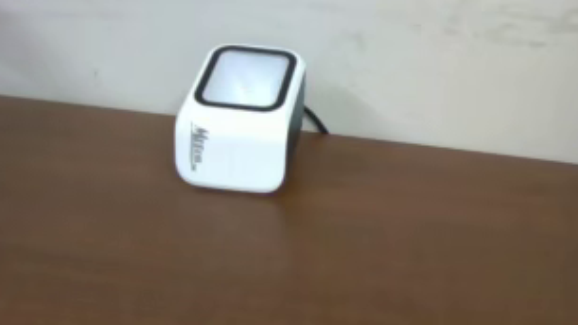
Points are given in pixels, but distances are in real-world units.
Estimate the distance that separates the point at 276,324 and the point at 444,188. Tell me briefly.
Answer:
Best guess: 9.1 inches.
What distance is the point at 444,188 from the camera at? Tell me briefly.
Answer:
It's about 21.0 inches away.
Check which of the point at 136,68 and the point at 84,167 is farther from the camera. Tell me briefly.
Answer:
The point at 136,68.
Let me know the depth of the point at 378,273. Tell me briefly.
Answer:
About 16.4 inches from the camera.
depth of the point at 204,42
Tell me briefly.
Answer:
Maybe 25.3 inches.
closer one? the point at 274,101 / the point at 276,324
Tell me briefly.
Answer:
The point at 276,324 is closer.
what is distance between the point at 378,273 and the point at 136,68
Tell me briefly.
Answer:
Around 14.7 inches.
